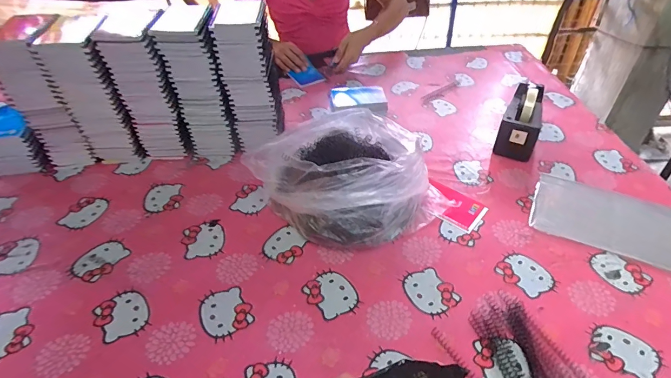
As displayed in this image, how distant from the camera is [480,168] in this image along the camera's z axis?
82.6cm

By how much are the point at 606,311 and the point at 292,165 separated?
0.552m

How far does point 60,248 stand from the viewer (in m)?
0.722

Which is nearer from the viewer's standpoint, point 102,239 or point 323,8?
point 102,239

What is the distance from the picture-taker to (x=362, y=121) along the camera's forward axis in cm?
76.6

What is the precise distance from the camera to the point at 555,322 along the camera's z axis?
0.566 metres

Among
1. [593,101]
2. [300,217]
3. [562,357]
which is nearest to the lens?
[562,357]

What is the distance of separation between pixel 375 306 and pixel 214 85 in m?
0.521

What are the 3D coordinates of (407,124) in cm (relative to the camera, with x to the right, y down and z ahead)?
(17.8, -15.9, 95.1)

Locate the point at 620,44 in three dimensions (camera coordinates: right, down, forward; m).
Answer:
(1.310, -0.665, 1.721)

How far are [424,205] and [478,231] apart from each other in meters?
0.108

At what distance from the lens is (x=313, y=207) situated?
2.120 feet

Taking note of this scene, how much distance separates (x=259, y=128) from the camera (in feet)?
2.801

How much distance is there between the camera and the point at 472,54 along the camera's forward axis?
48.33 inches

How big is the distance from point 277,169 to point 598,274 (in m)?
0.567

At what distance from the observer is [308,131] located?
2.462 feet

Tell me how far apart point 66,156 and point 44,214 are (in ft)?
0.512

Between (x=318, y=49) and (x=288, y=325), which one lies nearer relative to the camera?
(x=288, y=325)

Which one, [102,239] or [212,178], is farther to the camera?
[212,178]

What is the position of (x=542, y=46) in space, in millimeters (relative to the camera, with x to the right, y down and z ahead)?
(1015, -698, 1858)

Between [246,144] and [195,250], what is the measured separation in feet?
0.915

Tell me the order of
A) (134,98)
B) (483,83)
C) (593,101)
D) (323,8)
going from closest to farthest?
(134,98) < (483,83) < (323,8) < (593,101)

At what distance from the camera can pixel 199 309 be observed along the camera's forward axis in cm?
61.4
